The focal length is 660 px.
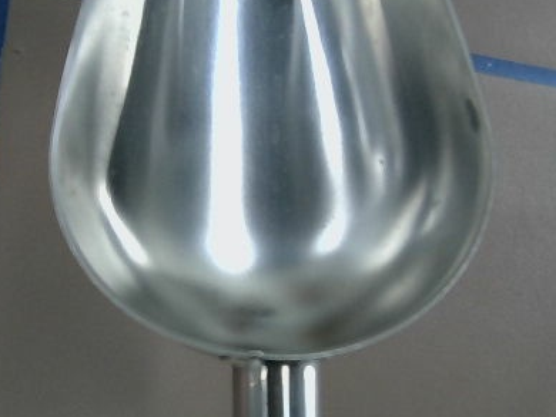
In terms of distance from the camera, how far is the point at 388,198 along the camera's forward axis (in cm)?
15.2

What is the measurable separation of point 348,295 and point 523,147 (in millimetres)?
325

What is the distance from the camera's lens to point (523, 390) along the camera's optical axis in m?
0.460

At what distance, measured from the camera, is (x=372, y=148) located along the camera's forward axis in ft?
0.514

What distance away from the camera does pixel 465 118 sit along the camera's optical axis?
172 millimetres

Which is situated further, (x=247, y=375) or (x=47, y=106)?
(x=47, y=106)

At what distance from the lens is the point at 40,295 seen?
359mm

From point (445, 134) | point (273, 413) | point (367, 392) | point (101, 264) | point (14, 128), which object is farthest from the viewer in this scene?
point (367, 392)

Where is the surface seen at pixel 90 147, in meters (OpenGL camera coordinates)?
(-0.042, 0.014, -0.147)

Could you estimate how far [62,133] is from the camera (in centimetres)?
14.9

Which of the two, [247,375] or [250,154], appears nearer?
[247,375]

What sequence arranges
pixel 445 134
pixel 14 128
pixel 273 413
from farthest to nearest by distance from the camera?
pixel 14 128
pixel 445 134
pixel 273 413

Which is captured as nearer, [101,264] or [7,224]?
[101,264]

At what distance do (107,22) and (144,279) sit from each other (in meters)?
0.064

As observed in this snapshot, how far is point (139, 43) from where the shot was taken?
15.6cm

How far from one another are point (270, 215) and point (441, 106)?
0.179ft

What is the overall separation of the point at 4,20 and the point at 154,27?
0.216m

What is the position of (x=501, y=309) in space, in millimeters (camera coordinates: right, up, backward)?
(146, -67, -445)

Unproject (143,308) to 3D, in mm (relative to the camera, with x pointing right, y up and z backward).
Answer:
(-29, -21, -139)

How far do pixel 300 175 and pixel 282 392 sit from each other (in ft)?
0.166

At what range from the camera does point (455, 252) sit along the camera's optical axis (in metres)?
0.153

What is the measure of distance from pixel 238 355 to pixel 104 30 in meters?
0.084

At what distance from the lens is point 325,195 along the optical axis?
14.9 centimetres
